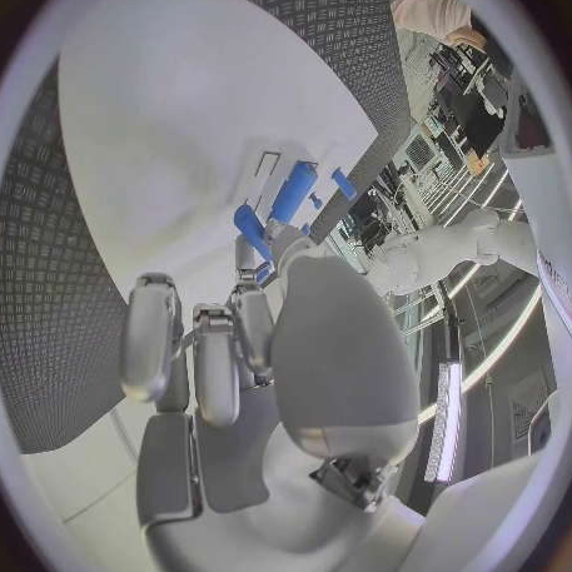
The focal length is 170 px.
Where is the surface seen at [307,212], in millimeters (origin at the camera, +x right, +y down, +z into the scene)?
(40, -110, 302)

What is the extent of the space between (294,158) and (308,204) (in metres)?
0.152

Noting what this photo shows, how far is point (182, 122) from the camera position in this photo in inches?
2.43

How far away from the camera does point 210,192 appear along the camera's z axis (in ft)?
0.380

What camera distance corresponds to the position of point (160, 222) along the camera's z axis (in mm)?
98

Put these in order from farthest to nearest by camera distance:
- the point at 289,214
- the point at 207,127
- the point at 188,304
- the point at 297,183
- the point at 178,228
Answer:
the point at 188,304, the point at 289,214, the point at 297,183, the point at 178,228, the point at 207,127

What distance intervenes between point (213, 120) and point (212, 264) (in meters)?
0.147

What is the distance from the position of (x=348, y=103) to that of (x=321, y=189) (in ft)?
0.443

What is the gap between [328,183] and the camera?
0.875ft

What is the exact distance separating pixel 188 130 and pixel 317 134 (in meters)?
0.131

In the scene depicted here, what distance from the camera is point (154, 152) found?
62 mm

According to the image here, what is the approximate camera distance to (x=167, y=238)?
0.113 meters

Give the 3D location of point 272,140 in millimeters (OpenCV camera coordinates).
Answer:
(-11, -95, 118)

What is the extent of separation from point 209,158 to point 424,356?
275.3 cm

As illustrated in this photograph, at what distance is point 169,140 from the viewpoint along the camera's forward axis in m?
0.064

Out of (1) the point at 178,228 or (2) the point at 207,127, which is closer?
(2) the point at 207,127

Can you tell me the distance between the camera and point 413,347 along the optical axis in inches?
77.69

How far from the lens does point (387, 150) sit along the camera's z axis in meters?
0.378

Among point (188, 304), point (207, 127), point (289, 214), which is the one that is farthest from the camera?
point (188, 304)

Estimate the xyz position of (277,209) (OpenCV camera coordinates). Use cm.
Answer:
(-0.9, -6.4, 16.9)

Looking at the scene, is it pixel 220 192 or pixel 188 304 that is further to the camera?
pixel 188 304

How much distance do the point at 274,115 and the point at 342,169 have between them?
0.667 feet

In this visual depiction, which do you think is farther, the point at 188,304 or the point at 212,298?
the point at 212,298
